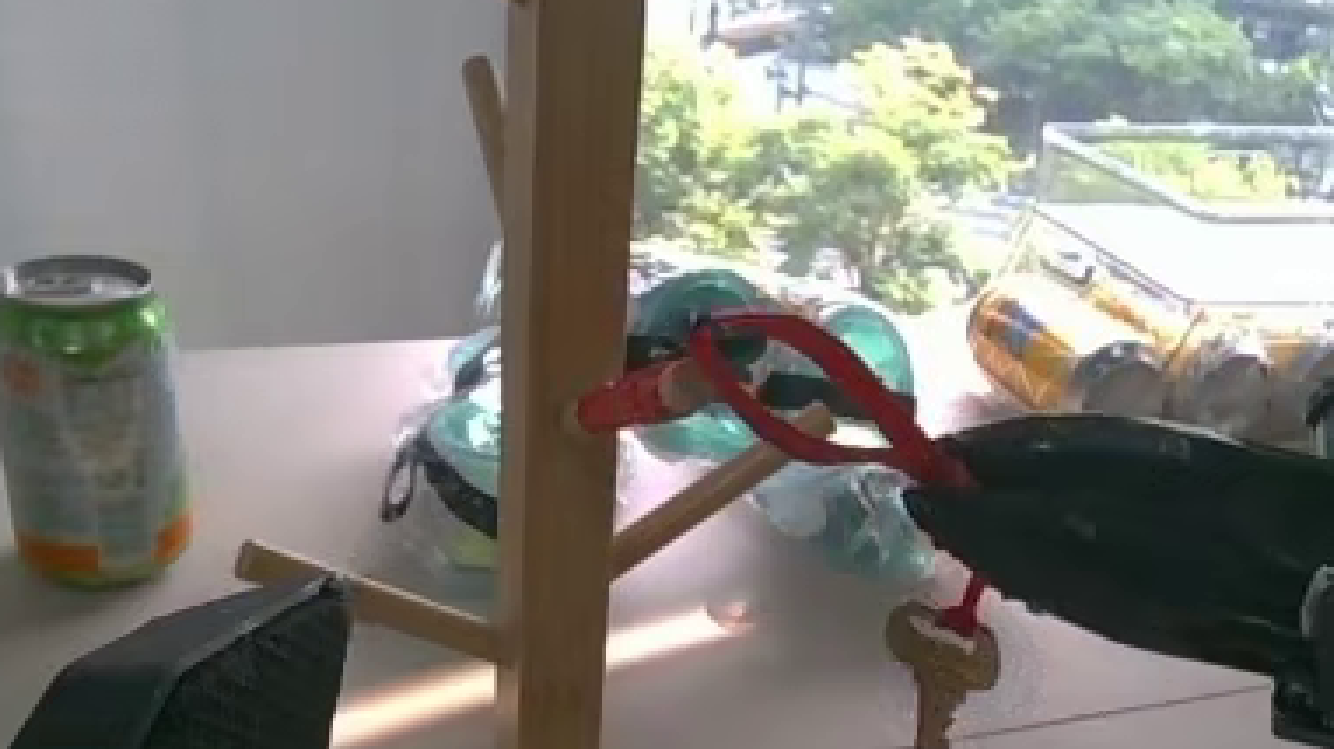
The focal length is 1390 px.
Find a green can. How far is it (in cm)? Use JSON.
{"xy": [85, 421], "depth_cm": 47.2}
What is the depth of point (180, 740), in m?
0.072
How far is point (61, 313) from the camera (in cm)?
46.0
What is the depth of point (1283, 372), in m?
0.646
